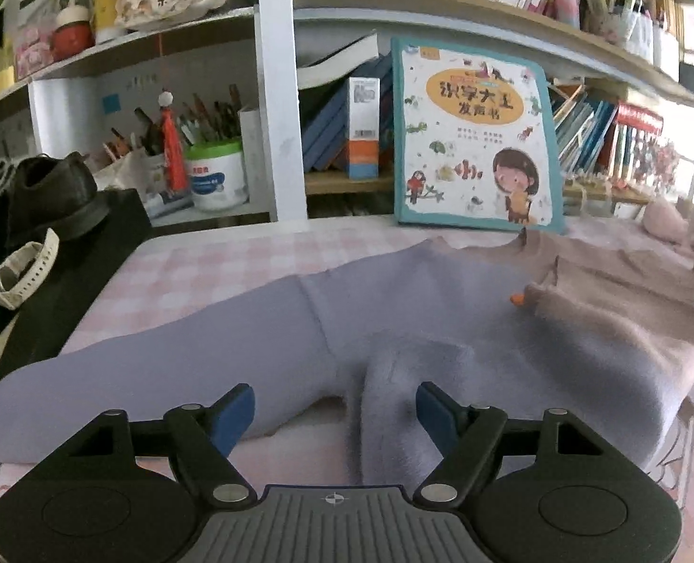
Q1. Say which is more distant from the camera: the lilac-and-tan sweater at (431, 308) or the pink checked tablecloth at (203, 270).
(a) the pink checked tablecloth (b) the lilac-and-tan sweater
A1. a

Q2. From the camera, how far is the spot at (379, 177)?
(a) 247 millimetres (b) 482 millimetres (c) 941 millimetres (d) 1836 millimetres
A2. b

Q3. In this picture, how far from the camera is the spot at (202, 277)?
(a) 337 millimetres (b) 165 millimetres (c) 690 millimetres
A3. a

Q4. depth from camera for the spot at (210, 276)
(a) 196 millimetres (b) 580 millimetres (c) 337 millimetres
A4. c

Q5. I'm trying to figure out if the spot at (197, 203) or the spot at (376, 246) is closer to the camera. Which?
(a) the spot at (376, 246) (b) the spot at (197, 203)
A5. a

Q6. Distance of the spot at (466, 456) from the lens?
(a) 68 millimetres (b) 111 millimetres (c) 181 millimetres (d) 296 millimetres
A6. a

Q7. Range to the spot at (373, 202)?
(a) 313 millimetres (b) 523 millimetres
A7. b

